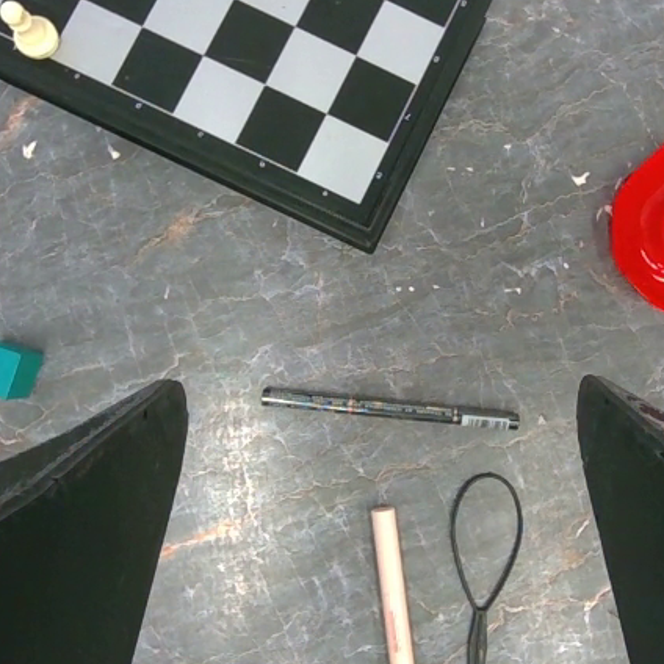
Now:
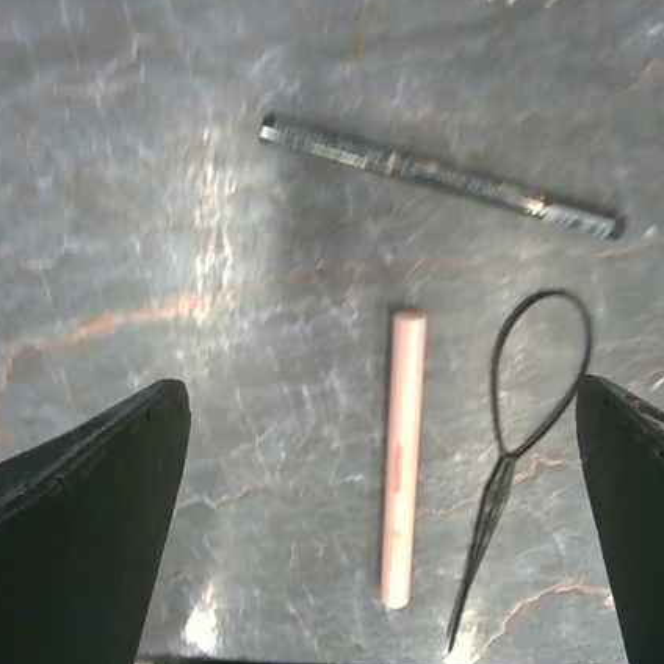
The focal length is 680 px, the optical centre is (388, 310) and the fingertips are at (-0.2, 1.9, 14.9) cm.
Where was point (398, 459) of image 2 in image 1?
[393, 624]
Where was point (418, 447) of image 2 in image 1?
[408, 612]
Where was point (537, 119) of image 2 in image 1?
[444, 359]
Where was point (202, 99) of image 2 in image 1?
[222, 385]
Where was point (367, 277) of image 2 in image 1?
[348, 487]
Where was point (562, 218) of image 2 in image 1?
[475, 420]
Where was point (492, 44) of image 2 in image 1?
[404, 318]
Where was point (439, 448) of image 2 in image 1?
[425, 612]
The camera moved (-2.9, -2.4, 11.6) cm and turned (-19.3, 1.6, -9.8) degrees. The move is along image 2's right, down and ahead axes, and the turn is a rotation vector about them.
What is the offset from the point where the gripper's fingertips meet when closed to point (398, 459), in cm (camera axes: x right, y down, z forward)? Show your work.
In image 1: (393, 624)
Lens distortion: small
Without the rotation = (393, 624) rotated by (19.3, -1.6, 9.8) degrees = (344, 372)
Shift in y = 372 − 459 = -87 px
Pixels from centre = 372 − 310 = 62 px
Depth = (focal length × move down − pixels from centre × move ahead) / shift = (680 × (-2.4) − 62 × 11.6) / (-87) = (-1632 − 719.2) / (-87) = -2351.2 / (-87) = 27.0 cm
Right of the camera = (x − centre x) × depth / focal length = (398 − 388) × 27.0 / 680 = 0.4 cm
Down from the camera = (y − centre y) × depth / focal length = (459 − 310) × 27.0 / 680 = 5.9 cm
From the fingertips = (right, down, depth) − fingertips = (0.4, 5.9, 27.0) − (-0.2, 1.9, 14.9) = (0.6, 4.0, 12.1) cm
Between the fingers? no
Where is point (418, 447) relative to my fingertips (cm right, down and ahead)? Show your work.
In image 1: (408, 612)
Lens distortion: small
Without the rotation = (408, 612) rotated by (19.3, -1.6, 9.8) degrees = (359, 364)
Shift in y = 364 − 447 = -83 px
Pixels from centre = 364 − 310 = 54 px
Depth = (focal length × move down − pixels from centre × move ahead) / shift = (680 × (-2.4) − 54 × 11.6) / (-83) = (-1632 − 626.4) / (-83) = -2258.4 / (-83) = 27.2 cm
Right of the camera = (x − centre x) × depth / focal length = (418 − 388) × 27.2 / 680 = 1.2 cm
Down from the camera = (y − centre y) × depth / focal length = (447 − 310) × 27.2 / 680 = 5.5 cm
From the fingertips = (right, down, depth) − fingertips = (1.2, 5.5, 27.2) − (-0.2, 1.9, 14.9) = (1.4, 3.6, 12.3) cm
Between the fingers? no
